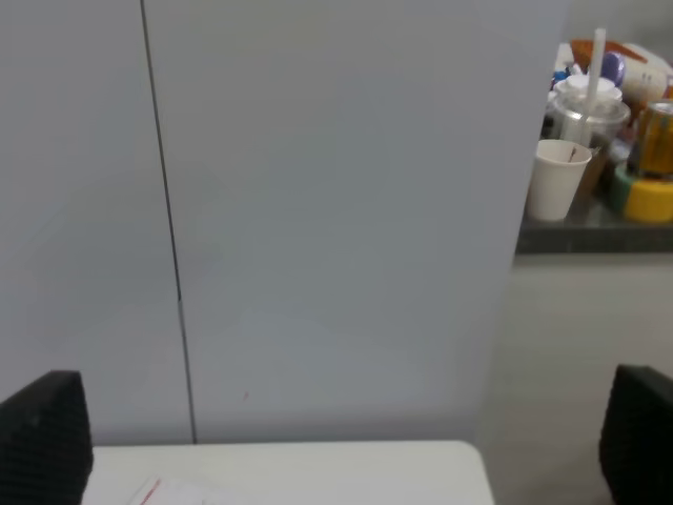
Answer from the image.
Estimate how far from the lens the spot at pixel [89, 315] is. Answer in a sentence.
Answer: The estimated depth of the spot at pixel [89, 315] from the camera is 75.4 centimetres.
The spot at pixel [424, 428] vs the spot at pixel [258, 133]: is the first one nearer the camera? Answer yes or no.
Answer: No
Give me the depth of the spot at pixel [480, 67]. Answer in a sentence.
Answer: From where the picture was taken, the spot at pixel [480, 67] is about 62.0 centimetres away.
